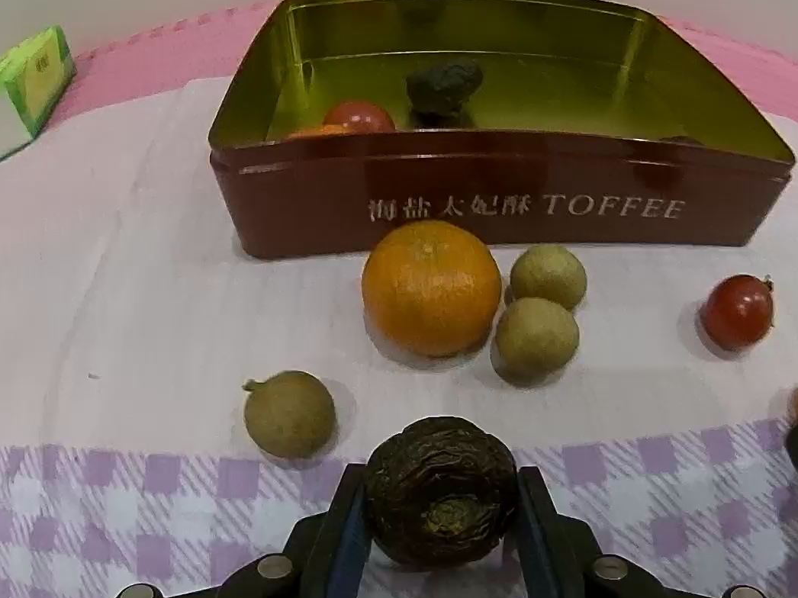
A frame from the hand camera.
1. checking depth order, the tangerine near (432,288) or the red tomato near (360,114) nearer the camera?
the tangerine
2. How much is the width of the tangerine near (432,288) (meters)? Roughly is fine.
0.04 m
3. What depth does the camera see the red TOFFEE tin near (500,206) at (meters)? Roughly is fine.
0.16 m
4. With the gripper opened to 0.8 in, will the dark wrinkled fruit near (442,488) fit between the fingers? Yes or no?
no
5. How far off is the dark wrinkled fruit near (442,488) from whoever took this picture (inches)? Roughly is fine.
4 in
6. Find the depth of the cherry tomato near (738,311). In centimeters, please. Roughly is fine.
14 cm
